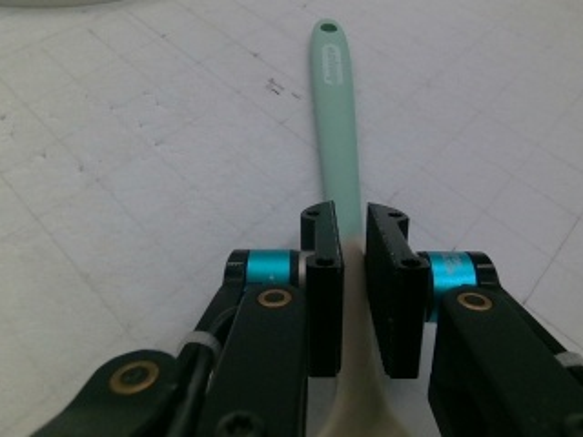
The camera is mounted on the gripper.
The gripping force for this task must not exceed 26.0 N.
How far from the camera would you say the spot at column 394, row 66 is (cm)? Digits only. 16.0
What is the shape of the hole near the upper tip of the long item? Round or oval
Check: the green spoon @ column 334, row 137 nearer than 30 centimetres to camera? (yes/no) yes
Of the spot at column 20, row 352 and the spot at column 542, row 215, which lies nearer to the camera? spot at column 20, row 352
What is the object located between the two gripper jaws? It is a kitchen utensil with a long handle.
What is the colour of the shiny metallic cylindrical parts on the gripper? Bright blue
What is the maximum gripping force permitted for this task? 26.0 N
